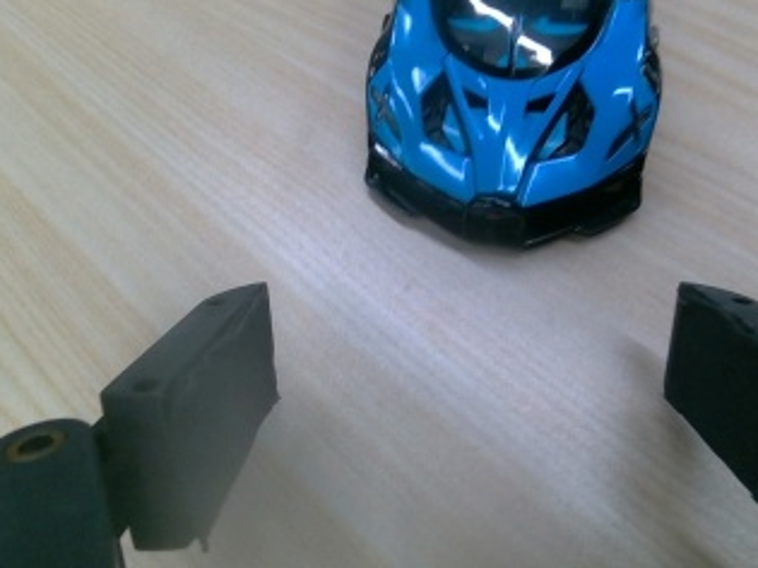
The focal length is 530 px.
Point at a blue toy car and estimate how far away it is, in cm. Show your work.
Location: (513, 80)
Edge pixels: (369, 117), (655, 117)
Apparent size = 655 − 369 = 286 px
Actual size ≈ 6.7 cm
Depth = focal length × actual size ÷ apparent size = 530 × 6.7 ÷ 286 = 12.4 cm
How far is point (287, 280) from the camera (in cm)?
12.7
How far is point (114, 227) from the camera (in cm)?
13.8
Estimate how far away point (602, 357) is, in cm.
11.4
